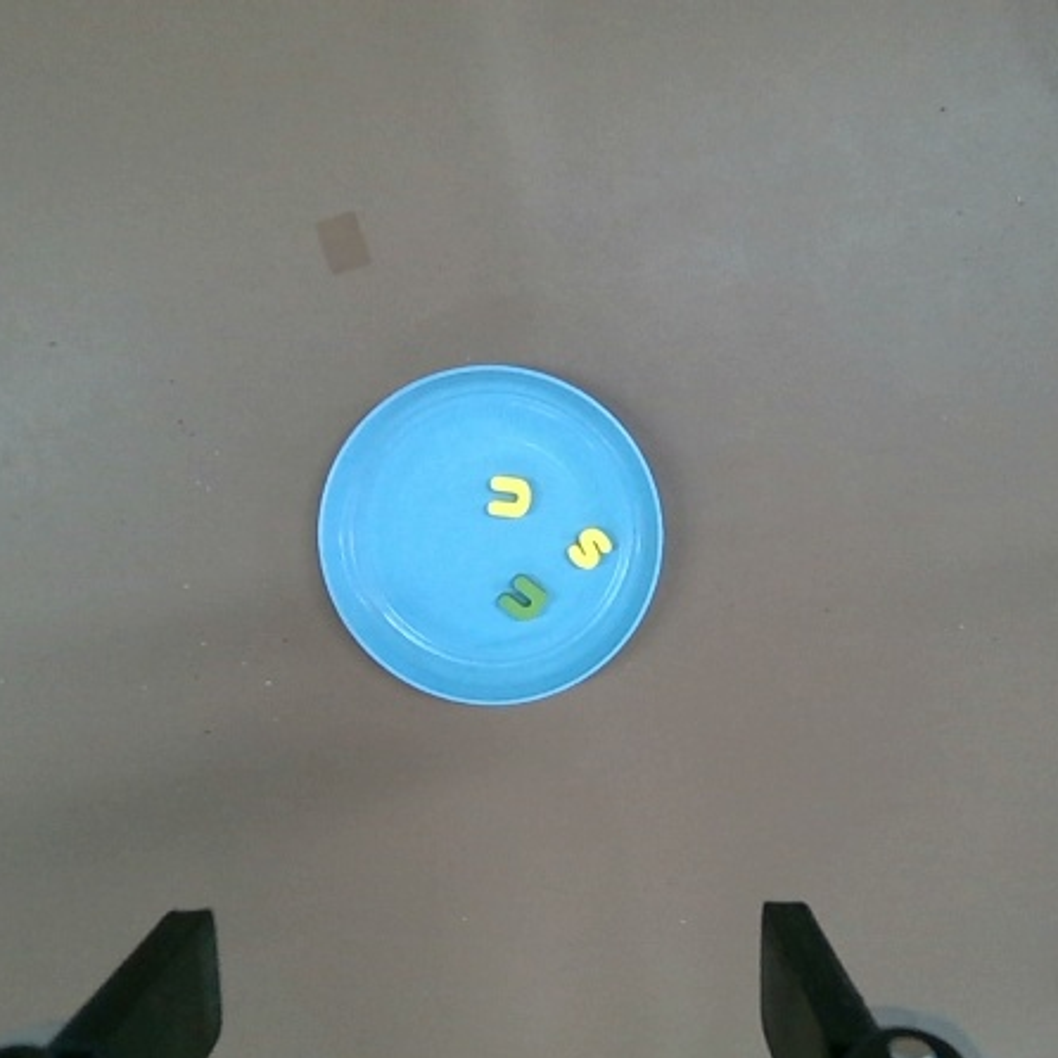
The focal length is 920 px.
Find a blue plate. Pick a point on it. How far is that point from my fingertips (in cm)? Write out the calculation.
Where the fingertips would meet: at (495, 927), depth ≈ 16.4 cm
Blue plate: at (416, 556), depth ≈ 54.7 cm
Ahead = object depth - fingertip depth = 54.7 - 16.4 = 38.3 cm
Right of the fingertips ≈ -7.1 cm
Down from the fingertips ≈ -7.6 cm
Straight-line distance = sqrt(ahead^2 + right^2 + down^2) = sqrt(38.3^2 + (-7.1)^2 + (-7.6)^2) = 39.7 cm
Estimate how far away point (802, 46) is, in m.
0.51
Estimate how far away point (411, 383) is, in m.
0.54
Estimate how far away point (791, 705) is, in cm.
58.1
